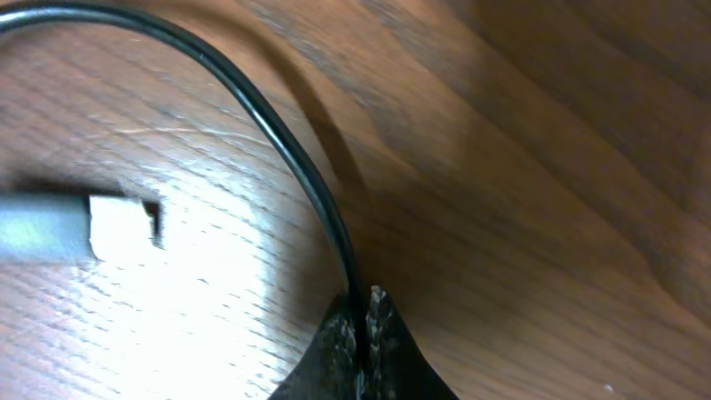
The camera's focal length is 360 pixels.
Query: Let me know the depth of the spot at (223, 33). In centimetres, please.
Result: Estimated at 8.5 centimetres.
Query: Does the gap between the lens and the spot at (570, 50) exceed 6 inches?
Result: No
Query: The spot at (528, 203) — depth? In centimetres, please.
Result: I'd say 9.6 centimetres.
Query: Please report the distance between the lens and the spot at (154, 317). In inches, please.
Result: Looks like 3.8 inches.
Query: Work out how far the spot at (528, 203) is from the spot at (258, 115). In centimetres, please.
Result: Looks like 7.3 centimetres.
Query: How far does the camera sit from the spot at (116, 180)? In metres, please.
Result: The spot at (116, 180) sits about 0.090 metres away.
